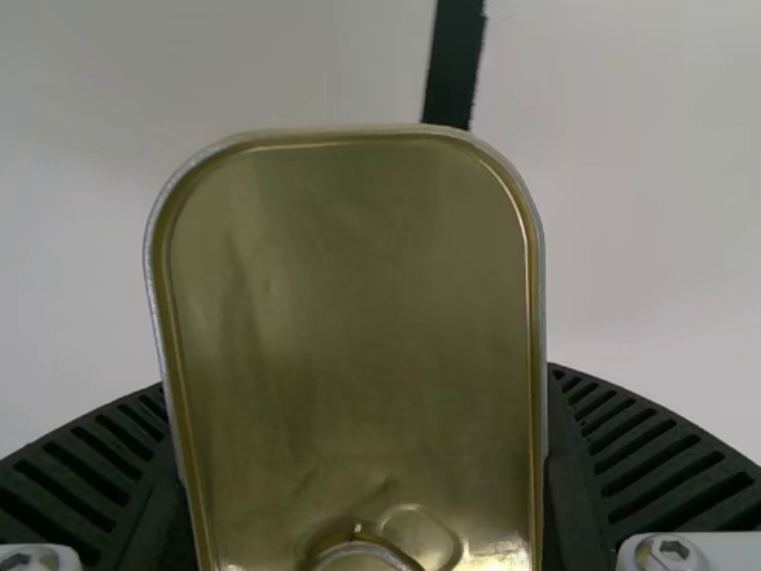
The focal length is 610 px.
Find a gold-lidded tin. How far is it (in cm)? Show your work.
Pixel: (344, 280)
Endpoints: (172, 425), (543, 416)
Span in the image = sqrt((543 - 172)**2 + (425 - 416)**2) = 371 px
Physical span ~ 5.3 cm
Distance = focal length * physical span / span in the image = 610 * 5.3 / 371 = 8.7 cm
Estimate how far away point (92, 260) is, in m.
0.210
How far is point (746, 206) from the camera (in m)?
0.255
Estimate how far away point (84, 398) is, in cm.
21.3
